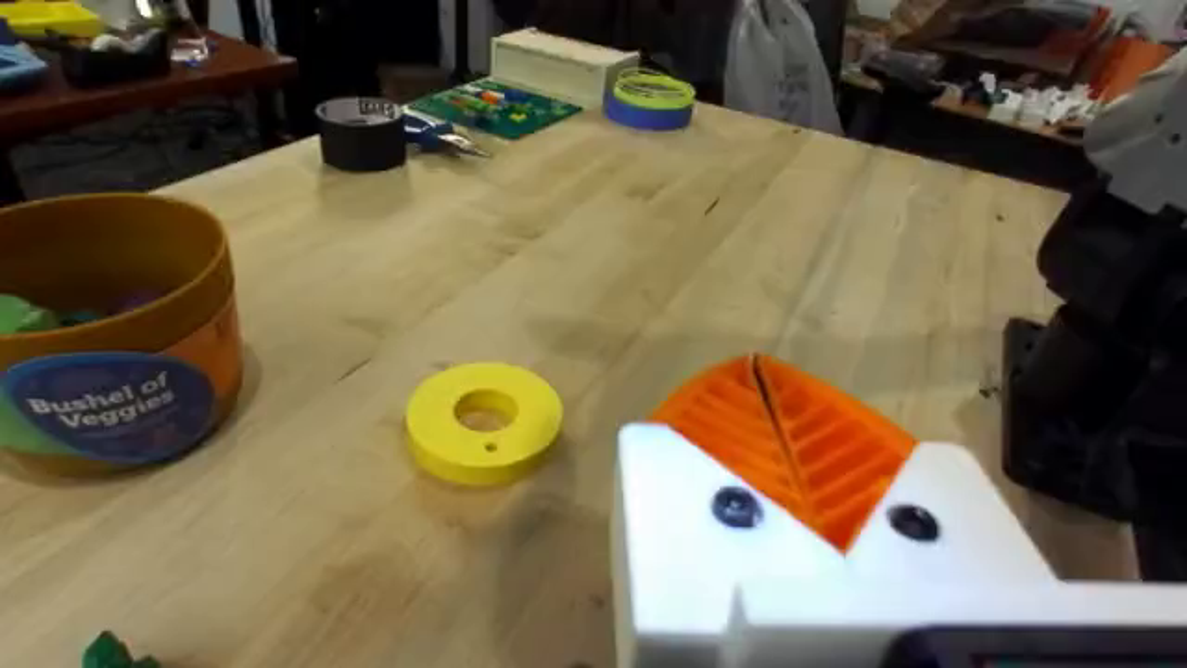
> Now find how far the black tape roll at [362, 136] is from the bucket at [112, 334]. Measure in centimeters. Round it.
41 centimeters
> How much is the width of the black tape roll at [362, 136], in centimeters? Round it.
8 centimeters
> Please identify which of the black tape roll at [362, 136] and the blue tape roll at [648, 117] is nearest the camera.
the black tape roll
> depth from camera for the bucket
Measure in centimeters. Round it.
29 centimeters
